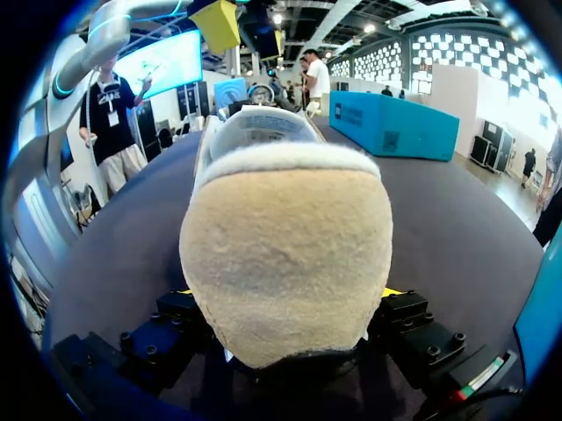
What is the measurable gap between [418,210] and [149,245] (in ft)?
1.15

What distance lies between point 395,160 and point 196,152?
1.706 feet

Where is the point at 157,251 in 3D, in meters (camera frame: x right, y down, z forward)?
(-0.154, 0.040, 0.166)

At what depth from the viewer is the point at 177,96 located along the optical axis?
3249 millimetres

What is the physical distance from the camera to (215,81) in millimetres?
3974

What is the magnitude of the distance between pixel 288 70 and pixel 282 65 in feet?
1.25

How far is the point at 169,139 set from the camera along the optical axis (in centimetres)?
267.3

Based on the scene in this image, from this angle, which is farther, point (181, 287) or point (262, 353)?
point (181, 287)

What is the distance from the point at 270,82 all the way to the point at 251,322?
365.1cm

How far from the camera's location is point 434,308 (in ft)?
0.35

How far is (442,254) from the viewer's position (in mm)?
148

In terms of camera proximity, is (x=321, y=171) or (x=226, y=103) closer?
(x=321, y=171)

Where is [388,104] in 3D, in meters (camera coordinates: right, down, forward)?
(0.195, -0.228, 0.292)

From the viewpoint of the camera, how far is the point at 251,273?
0.05 m

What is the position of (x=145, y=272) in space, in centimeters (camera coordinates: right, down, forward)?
(-15.6, 6.0, 14.2)

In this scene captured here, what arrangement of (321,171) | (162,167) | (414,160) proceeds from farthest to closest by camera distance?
1. (162,167)
2. (414,160)
3. (321,171)

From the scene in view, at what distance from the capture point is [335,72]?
4912mm

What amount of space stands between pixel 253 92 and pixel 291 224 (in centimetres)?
346.1

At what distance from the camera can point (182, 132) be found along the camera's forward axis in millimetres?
2785

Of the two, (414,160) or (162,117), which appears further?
(162,117)

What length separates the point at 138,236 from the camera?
184mm

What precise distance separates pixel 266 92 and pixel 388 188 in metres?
3.36

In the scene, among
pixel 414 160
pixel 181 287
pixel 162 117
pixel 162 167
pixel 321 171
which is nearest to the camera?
pixel 321 171
